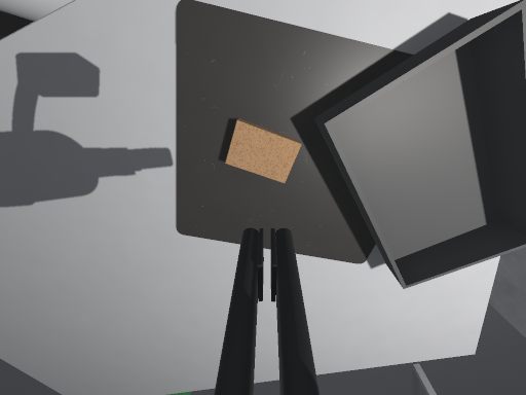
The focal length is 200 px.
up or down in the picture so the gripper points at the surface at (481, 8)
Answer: up
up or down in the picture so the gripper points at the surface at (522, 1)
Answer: up
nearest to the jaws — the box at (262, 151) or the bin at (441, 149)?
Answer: box
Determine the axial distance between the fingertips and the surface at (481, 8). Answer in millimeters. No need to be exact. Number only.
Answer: 215
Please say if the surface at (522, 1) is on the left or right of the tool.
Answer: right
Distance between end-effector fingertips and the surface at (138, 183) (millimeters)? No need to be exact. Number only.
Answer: 305
